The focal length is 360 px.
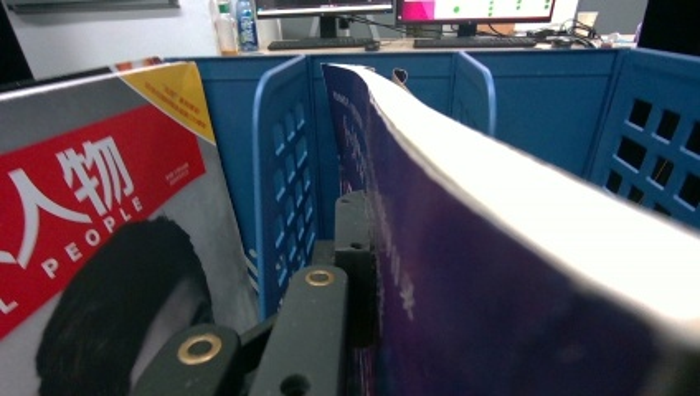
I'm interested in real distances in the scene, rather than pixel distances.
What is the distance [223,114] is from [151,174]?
60 mm

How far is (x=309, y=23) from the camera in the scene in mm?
1788

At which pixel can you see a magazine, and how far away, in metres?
[91, 223], 0.142 metres

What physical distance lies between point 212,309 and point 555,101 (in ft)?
0.768

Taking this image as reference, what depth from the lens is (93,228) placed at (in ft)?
0.468

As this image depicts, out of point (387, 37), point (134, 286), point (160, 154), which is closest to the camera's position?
point (134, 286)

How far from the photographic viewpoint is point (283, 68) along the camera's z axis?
0.153 meters

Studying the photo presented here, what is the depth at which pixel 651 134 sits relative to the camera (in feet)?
0.521

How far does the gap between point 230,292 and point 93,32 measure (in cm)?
146.9

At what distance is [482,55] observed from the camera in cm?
18.7

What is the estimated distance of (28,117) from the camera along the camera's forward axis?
123mm

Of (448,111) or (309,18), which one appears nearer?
(448,111)

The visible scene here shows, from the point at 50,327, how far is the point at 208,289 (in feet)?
0.332

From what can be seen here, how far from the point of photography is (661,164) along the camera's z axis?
0.157 metres

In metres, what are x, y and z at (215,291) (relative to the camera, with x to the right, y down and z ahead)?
(-0.085, 0.059, 0.228)

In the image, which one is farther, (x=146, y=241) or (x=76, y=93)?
(x=146, y=241)

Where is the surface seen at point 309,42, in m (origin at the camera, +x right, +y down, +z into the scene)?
(-0.165, -0.664, 1.520)

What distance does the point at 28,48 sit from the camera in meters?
1.320
